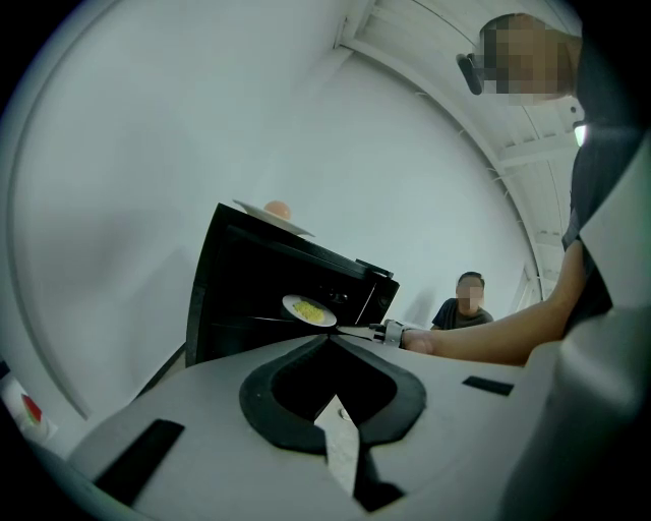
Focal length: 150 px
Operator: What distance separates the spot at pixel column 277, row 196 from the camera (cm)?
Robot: Depth: 83.9 cm.
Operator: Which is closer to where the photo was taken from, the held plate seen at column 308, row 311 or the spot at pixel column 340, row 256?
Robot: I'd say the spot at pixel column 340, row 256.
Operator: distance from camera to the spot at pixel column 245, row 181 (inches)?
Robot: Maybe 30.1 in.
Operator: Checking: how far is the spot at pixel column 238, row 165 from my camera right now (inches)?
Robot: 27.4 in or so.
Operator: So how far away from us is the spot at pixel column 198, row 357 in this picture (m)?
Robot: I'd say 0.191 m.
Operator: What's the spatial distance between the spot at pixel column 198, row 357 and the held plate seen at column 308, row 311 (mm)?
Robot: 257 mm or so.
